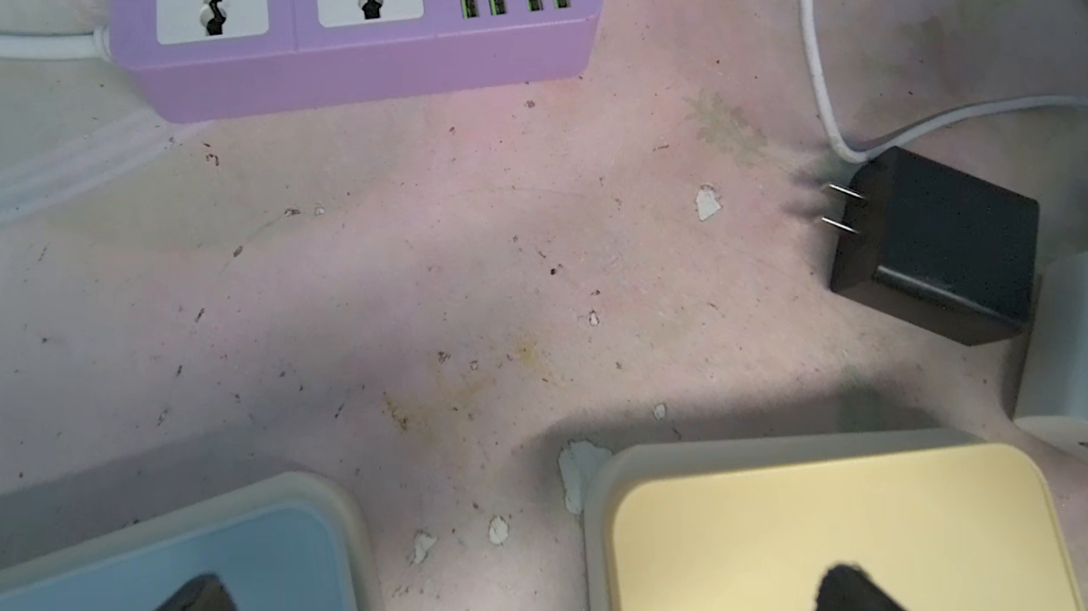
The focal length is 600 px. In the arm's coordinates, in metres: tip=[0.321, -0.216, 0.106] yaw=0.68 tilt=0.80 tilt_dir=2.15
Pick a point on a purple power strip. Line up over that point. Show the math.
Purple power strip: at (354, 8)
Where the gripper would land: (492, 521)
Gap right in the image ≈ -0.048 m
Gap up in the image ≈ 0.146 m
Image right, in the arm's axes = (cos(yaw), sin(yaw)) = (cos(0.68), sin(0.68)) = (0.778, 0.629)
Image up, in the arm's axes = (-sin(yaw), cos(yaw)) = (-0.629, 0.778)
Move = gap right · image right + gap up · image up = -0.048 · (0.778, 0.629) + 0.146 · (-0.629, 0.778) = (-0.129, 0.083) m
Goal = tip + move = (0.321, -0.216) + (-0.129, 0.083) = (0.192, -0.133) m
Length of the move = √((-0.129)² + 0.083²) = 0.153 m
Lined up before the move (within 0.02 m)? 0.153 ≥ 0.02, so no
